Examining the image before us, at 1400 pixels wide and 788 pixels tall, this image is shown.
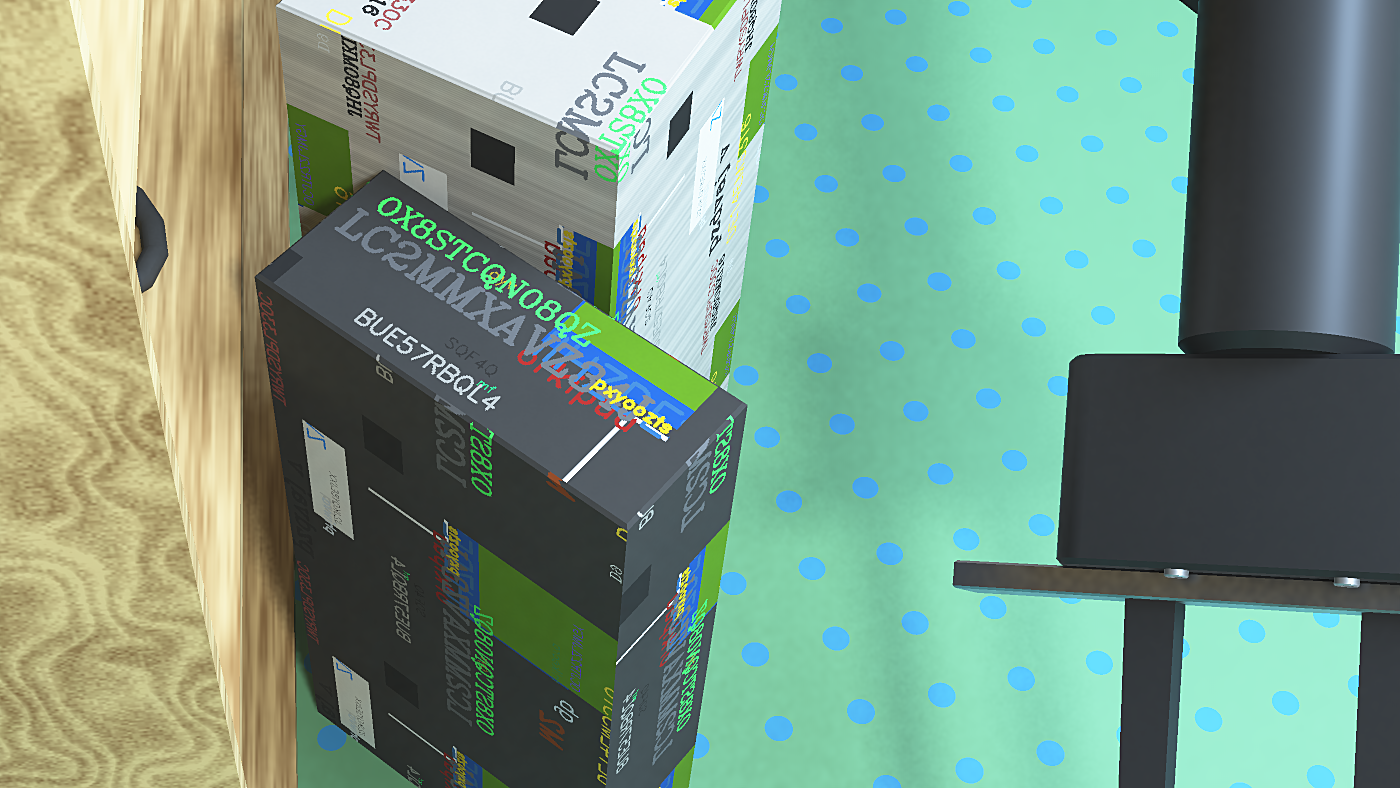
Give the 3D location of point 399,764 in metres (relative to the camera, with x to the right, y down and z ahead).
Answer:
(-0.078, 0.096, 0.555)

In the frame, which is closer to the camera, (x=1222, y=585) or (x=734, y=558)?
(x=1222, y=585)

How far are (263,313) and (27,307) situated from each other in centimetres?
15.8

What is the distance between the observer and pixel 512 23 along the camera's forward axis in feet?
1.384

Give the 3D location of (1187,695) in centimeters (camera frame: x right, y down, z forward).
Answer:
(13.4, 8.3, 59.2)

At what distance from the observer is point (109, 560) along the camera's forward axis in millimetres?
323

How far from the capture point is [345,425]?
44.2 cm

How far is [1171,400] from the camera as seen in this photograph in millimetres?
440

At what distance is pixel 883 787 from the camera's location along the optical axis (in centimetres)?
56.8

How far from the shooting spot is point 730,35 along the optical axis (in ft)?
1.437

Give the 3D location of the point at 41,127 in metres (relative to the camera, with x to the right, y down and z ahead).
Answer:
(-0.076, -0.031, 0.249)

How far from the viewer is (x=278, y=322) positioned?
0.431 m

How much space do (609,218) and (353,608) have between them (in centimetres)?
13.6

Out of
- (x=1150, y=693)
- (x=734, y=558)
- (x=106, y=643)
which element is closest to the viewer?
(x=106, y=643)

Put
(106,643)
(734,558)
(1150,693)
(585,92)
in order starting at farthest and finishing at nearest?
(734,558) → (1150,693) → (585,92) → (106,643)

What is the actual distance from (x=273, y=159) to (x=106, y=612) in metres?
0.361

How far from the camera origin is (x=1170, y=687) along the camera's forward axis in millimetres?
440

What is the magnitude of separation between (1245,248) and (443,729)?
0.222m

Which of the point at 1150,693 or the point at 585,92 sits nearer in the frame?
the point at 585,92

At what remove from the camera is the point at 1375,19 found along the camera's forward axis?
0.433 meters

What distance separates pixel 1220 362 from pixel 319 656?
0.238 m

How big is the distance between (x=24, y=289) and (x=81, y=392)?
2.2 cm
